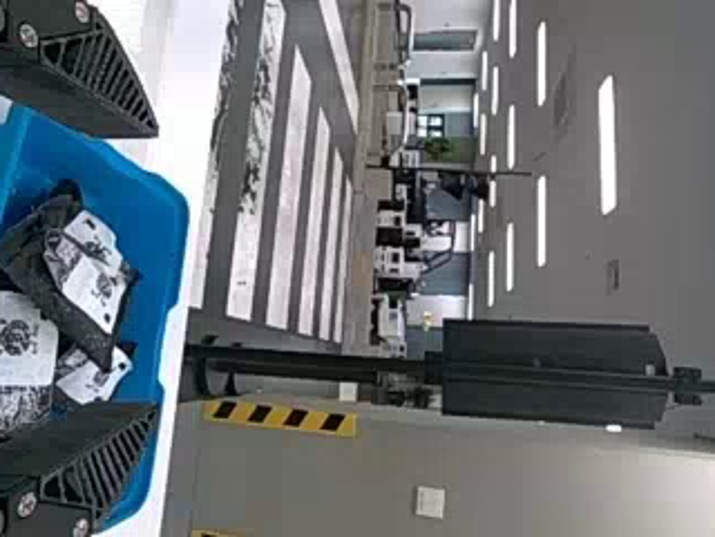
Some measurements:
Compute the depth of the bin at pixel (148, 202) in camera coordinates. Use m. That's 0.49 m.
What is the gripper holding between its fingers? Nothing, the gripper is empty
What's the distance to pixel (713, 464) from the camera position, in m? Depth: 2.16 m.
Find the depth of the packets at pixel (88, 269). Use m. The depth is 0.40 m.
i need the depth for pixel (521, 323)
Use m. Somewhere near 1.77 m.
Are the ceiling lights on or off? On
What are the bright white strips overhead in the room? Ceiling lights
